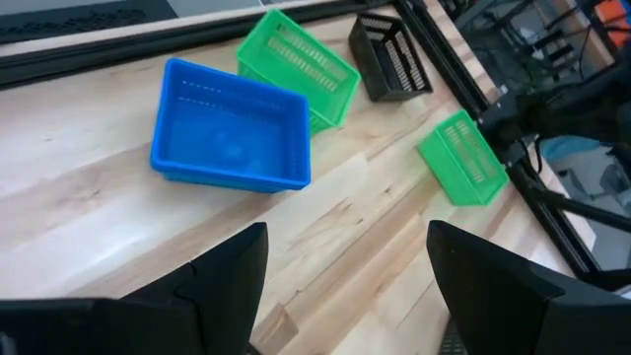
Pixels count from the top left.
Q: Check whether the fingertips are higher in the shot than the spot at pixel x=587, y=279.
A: Yes.
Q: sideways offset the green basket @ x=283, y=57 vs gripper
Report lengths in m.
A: 0.062 m to the left.
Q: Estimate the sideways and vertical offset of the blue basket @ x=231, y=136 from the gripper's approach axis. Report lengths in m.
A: 0.115 m to the left; 0.024 m down.
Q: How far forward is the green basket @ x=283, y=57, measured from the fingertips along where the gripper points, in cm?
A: Approximately 39.1 cm.
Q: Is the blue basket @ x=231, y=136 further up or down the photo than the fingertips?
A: Up.
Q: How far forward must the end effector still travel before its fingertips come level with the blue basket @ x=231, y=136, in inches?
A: 10.9 in.
